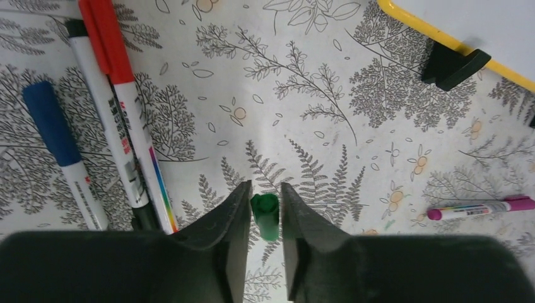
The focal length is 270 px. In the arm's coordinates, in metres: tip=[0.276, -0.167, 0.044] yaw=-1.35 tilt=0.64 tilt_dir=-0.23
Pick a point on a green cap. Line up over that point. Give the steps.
Green cap: pixel (264, 202)
Going straight down, the gripper lands at: (248, 167)
Offset right in the image ≈ -0.007 m (as if seen from straight overhead; perspective puts the point's pixel right of the landing spot)
Offset up in the image ≈ 0.004 m
Image right, in the arm's axes = (cos(yaw), sin(yaw)) = (cos(-1.35), sin(-1.35)) = (0.219, -0.976)
Image up, in the arm's axes = (-sin(yaw), cos(yaw)) = (0.976, 0.219)
Move = offset right × image right + offset up × image up = -0.007 × (0.219, -0.976) + 0.004 × (0.976, 0.219) = (0.002, 0.008) m
New position = tip + move = (0.276, -0.167) + (0.002, 0.008) = (0.278, -0.159) m
Distance to move = √(0.002² + 0.008²) = 0.008 m
Lined up already (within 0.02 m)? 0.008 < 0.02, so yes
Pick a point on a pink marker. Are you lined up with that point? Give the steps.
Pink marker: pixel (515, 203)
Going straight down, the gripper lands at: (248, 167)
Offset right in the image ≈ 0.280 m
Offset up in the image ≈ -0.068 m
Image right, in the arm's axes = (cos(yaw), sin(yaw)) = (cos(-1.35), sin(-1.35)) = (0.219, -0.976)
Image up, in the arm's axes = (-sin(yaw), cos(yaw)) = (0.976, 0.219)
Move = offset right × image right + offset up × image up = 0.280 × (0.219, -0.976) + (-0.068) × (0.976, 0.219) = (-0.005, -0.288) m
New position = tip + move = (0.276, -0.167) + (-0.005, -0.288) = (0.271, -0.455) m
Distance to move = √((-0.005)² + (-0.288)²) = 0.288 m
Lined up (within 0.02 m)? 0.288 ≥ 0.02, so no
